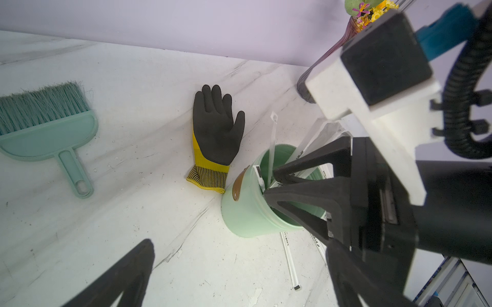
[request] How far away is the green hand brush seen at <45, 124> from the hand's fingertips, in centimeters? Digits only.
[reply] 36.2
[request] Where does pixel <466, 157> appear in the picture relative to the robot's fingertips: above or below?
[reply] above
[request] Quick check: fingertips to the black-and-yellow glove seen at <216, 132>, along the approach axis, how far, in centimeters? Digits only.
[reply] 28.6
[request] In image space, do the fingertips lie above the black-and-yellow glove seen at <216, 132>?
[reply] no
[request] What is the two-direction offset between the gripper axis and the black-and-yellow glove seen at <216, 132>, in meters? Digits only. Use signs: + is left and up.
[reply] 0.055, -0.046
